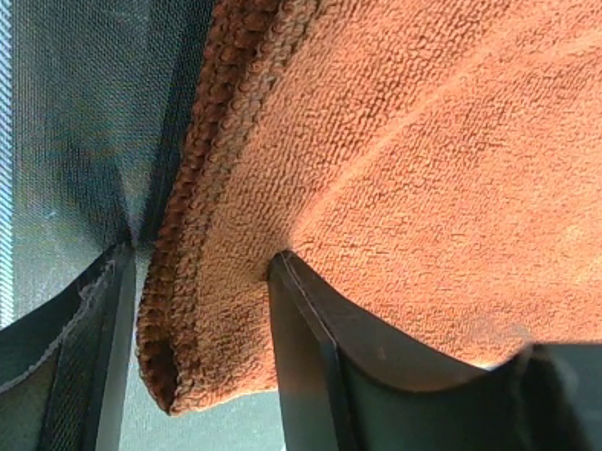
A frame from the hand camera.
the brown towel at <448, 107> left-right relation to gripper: right
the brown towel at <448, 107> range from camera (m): 0.131
